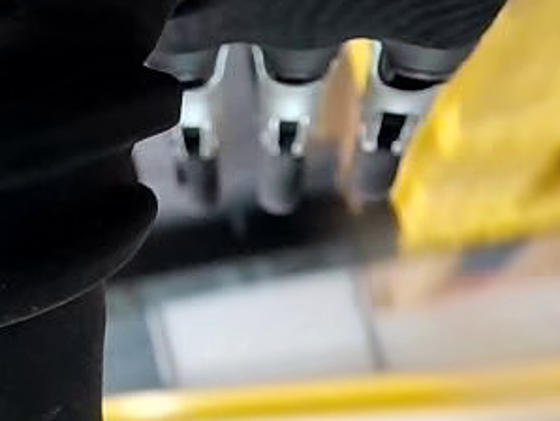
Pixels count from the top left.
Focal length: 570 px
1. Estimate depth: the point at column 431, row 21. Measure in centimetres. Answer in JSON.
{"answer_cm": 9.4}
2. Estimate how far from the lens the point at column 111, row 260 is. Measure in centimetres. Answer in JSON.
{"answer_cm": 6.3}
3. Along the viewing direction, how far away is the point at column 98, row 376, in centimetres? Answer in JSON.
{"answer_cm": 7.5}
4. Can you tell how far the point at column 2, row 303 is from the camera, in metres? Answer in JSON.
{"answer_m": 0.054}
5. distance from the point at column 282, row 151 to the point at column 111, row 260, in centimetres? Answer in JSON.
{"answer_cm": 11.3}
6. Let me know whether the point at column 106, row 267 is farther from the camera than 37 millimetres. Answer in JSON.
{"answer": true}
